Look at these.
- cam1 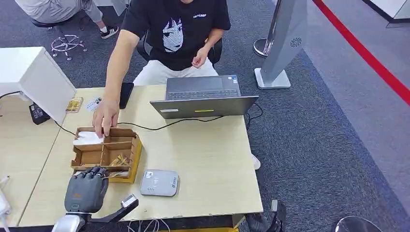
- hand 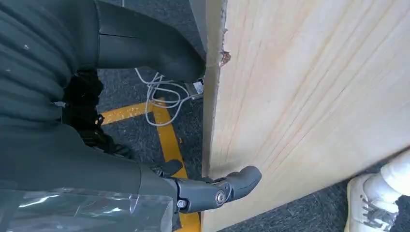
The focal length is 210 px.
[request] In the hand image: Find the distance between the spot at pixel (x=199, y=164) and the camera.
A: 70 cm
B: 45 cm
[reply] B
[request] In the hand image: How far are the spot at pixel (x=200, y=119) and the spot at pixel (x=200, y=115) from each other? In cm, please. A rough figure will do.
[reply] 1 cm
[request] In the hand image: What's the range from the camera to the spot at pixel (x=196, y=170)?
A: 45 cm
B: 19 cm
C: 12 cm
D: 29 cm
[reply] A
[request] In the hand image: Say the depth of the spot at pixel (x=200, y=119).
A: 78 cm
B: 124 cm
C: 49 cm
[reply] C
